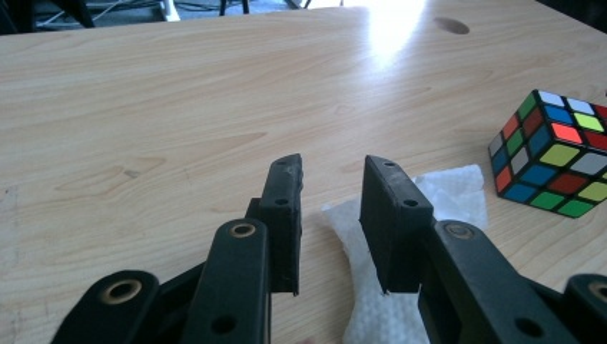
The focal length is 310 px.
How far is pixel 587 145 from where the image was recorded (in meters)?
0.174

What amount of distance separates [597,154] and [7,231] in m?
0.324

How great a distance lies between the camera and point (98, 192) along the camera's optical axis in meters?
0.184

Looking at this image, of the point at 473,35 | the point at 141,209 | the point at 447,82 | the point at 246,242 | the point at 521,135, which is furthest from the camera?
the point at 473,35

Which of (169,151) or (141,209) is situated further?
(169,151)

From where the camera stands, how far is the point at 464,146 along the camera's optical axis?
0.251 m

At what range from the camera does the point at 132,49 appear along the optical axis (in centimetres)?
28.6

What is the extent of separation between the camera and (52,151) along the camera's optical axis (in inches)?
7.85

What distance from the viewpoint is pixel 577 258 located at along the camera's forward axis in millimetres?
194

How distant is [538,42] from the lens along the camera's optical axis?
1.350 feet

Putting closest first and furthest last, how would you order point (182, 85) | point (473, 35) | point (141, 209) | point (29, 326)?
point (29, 326) < point (141, 209) < point (182, 85) < point (473, 35)

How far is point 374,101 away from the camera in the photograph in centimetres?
27.8

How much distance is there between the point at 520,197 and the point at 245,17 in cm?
32.3

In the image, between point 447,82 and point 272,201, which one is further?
point 447,82

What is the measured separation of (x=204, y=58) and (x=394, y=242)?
27.5 centimetres

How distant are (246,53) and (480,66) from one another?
0.842 feet

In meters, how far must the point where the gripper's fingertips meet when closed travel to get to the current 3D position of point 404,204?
0.043

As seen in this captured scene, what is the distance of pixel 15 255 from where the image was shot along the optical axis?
154 mm

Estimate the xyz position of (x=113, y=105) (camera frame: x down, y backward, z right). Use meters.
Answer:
(-0.051, -0.234, -0.144)

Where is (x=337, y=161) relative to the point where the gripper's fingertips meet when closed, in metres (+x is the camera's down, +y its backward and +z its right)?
(-0.015, -0.110, 0.014)

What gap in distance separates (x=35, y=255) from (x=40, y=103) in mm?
130

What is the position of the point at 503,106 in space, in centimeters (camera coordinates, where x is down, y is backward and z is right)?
(-6.3, -29.7, 19.2)

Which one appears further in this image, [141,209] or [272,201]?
[141,209]

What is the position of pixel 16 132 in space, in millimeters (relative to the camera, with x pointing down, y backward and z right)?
(-27, -206, -191)

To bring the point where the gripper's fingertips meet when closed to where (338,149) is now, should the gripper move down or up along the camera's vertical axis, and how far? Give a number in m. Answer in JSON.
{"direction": "up", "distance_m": 0.024}

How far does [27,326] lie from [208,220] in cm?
8.9

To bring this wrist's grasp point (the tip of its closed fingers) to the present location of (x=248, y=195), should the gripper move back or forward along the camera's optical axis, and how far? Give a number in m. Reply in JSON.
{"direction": "forward", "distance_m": 0.081}
